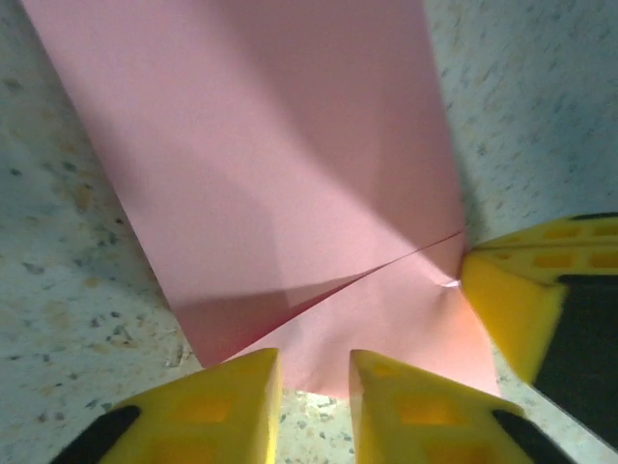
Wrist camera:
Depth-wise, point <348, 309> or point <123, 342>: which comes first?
point <123, 342>
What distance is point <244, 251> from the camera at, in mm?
103 millimeters
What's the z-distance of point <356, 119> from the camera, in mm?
113 millimeters
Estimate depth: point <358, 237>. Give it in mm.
117 millimeters
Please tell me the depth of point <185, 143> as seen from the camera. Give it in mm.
94 millimeters
